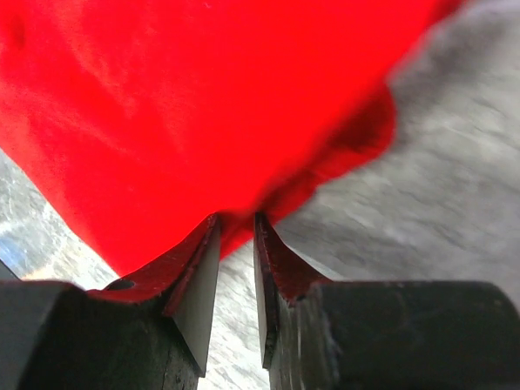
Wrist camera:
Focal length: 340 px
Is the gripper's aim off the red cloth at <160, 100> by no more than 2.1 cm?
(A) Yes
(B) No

B

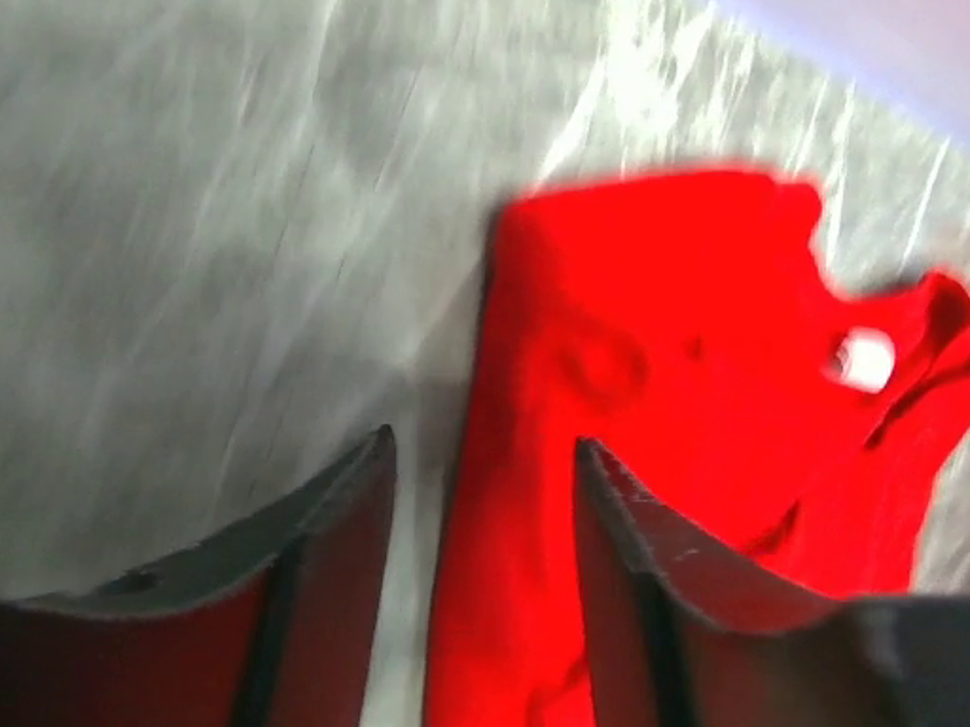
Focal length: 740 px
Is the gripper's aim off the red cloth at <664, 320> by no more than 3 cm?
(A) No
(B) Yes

A

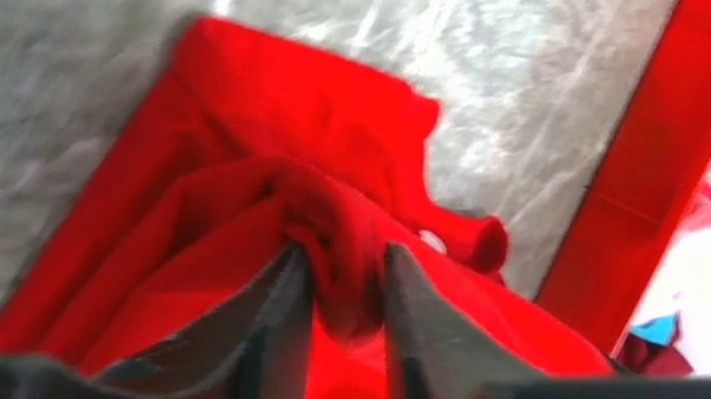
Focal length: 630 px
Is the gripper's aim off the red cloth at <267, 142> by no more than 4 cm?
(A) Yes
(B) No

A

